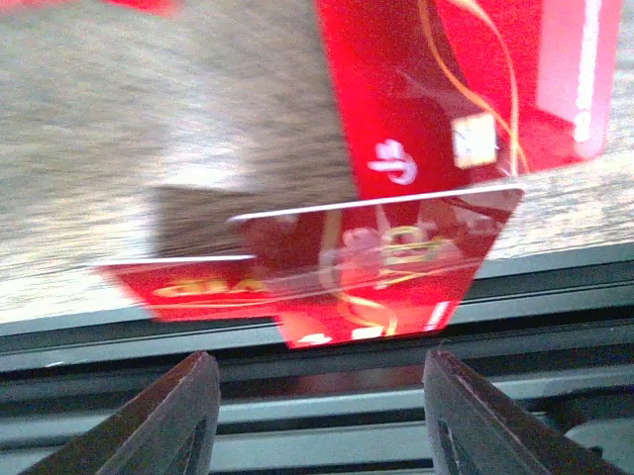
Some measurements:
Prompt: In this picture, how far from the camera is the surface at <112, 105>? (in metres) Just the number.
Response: 0.084

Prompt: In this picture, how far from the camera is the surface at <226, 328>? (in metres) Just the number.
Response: 0.137

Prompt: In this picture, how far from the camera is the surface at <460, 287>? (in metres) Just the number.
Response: 0.101

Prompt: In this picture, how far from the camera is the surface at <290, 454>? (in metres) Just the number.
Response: 0.143

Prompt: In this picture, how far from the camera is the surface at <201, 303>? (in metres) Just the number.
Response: 0.108

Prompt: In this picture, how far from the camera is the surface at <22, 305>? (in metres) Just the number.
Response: 0.114

